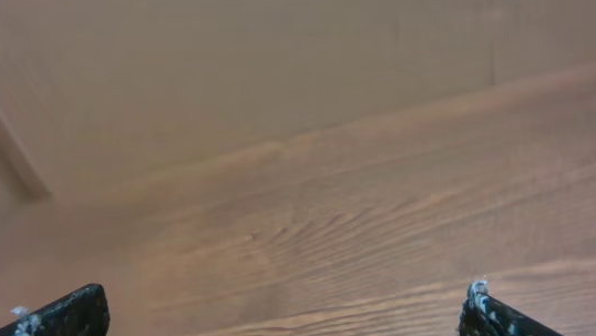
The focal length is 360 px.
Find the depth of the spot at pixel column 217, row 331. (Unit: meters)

0.302 m

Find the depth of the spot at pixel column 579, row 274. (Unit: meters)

0.265 m

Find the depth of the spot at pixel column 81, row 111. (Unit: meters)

0.598 m

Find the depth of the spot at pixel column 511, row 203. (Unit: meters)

0.347 m

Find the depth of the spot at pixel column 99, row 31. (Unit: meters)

0.543 m

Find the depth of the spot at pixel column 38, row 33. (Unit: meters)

0.542 m

